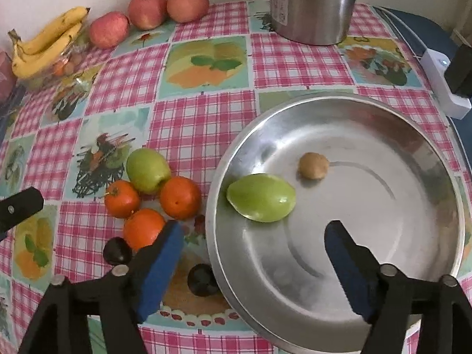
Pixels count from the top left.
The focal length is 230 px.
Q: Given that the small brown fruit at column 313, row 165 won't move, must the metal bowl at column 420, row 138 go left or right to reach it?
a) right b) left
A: b)
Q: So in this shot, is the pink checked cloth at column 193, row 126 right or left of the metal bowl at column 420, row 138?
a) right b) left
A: b)
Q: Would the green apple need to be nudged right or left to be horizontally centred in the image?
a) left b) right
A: b)
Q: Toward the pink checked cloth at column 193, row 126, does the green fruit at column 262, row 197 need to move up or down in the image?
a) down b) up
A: b)
